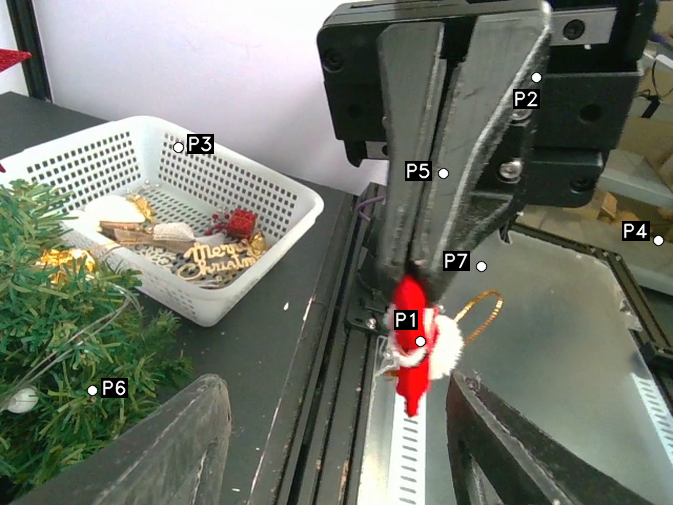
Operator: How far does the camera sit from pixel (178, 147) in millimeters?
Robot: 654 mm
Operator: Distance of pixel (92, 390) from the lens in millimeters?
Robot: 211 mm
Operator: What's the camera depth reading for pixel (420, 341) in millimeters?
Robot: 99 mm
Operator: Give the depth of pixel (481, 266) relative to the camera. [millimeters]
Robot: 744 mm
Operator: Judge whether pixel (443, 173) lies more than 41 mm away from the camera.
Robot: yes
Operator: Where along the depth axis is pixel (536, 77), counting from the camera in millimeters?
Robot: 111 mm
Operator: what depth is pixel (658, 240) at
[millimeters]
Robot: 2418 mm
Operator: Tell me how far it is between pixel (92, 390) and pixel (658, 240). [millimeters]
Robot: 3002 mm
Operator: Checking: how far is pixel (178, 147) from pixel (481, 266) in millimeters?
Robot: 553 mm
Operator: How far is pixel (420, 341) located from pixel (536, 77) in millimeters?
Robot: 78 mm
